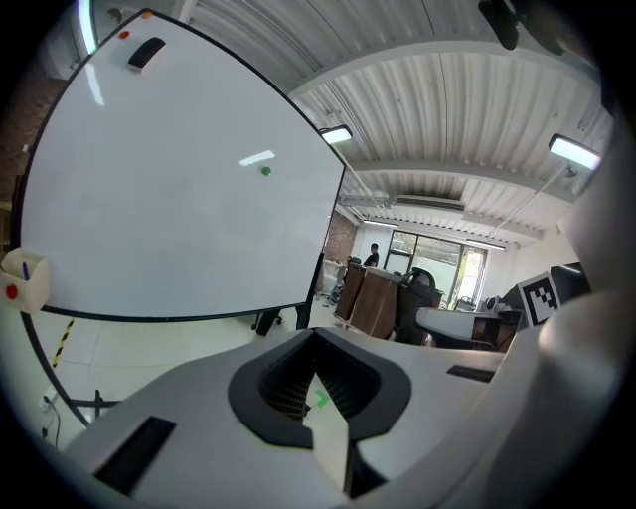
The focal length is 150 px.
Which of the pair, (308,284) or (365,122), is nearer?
(308,284)

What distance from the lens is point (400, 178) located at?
2.58 m

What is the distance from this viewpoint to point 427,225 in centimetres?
424.4

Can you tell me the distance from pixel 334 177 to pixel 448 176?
2.62 metres

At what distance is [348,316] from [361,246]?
3.45 metres

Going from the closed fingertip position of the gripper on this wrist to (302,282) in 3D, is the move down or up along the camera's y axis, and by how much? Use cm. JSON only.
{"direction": "down", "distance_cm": 12.0}

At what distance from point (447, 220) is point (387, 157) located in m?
3.07

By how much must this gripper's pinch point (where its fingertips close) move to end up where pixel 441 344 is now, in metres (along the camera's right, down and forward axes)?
(0.159, 0.071, 0.037)

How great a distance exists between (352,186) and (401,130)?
2102mm

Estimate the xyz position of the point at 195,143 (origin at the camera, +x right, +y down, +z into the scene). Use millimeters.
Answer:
(-334, -299, 292)

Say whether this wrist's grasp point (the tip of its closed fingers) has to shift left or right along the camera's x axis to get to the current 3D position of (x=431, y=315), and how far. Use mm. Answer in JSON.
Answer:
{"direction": "right", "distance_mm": 132}

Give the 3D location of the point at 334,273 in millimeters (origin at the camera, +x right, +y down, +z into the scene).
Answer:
(565, 699, 4692)

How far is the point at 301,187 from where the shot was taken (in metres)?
0.65

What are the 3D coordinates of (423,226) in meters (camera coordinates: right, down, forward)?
(3.546, -0.849, 4.320)

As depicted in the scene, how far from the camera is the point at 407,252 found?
15.219 feet

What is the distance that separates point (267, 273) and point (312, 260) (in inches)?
11.57

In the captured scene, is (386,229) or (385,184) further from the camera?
(386,229)

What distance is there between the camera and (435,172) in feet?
5.83

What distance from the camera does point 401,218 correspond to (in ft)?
15.07

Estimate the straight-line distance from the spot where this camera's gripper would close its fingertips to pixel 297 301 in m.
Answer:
0.77

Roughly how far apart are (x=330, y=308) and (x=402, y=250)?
334.7 centimetres

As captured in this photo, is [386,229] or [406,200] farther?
[386,229]

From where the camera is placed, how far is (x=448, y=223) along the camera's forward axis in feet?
12.10

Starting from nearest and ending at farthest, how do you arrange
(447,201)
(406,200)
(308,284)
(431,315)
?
(431,315) → (308,284) → (447,201) → (406,200)

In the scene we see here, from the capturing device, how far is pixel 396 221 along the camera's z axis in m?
4.79

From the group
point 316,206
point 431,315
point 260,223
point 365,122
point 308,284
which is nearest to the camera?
point 431,315

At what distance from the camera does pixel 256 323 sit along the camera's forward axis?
1744 millimetres
